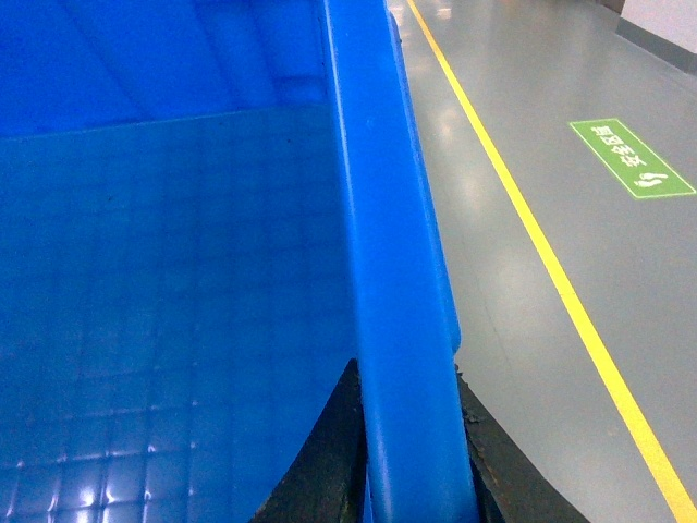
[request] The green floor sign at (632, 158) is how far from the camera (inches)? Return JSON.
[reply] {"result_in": 80.4}
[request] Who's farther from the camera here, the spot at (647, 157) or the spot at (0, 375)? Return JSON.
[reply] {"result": "spot at (647, 157)"}
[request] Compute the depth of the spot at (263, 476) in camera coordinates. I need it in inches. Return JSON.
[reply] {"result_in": 8.3}
